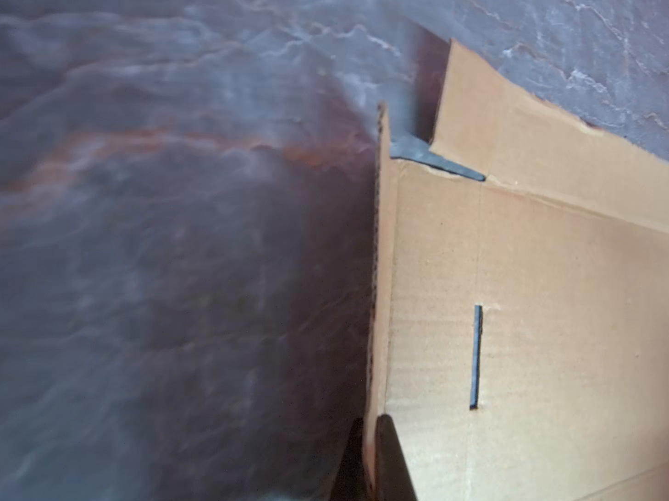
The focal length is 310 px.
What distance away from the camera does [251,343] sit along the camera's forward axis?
95 mm

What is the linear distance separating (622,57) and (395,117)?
0.177 meters

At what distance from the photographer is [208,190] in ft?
0.306

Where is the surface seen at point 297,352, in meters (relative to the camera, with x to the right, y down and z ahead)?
(-0.011, 0.030, 0.099)

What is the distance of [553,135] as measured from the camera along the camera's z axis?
138mm

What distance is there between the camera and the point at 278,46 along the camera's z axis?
102 mm

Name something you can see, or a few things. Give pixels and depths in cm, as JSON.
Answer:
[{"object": "paper box", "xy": [554, 318], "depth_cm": 13.6}]

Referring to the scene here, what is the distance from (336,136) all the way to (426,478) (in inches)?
4.75

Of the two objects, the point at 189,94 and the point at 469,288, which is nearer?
the point at 189,94

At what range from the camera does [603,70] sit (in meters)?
0.165

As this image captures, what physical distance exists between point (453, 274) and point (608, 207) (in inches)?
4.41

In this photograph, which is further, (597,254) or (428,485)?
(597,254)

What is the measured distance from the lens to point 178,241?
3.55 inches

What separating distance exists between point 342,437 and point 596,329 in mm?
142

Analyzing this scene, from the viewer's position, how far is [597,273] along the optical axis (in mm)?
148

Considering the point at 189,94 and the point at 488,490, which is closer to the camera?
the point at 189,94

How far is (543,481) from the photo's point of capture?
0.129m

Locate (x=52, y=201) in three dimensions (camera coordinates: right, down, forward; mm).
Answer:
(-66, -11, 82)
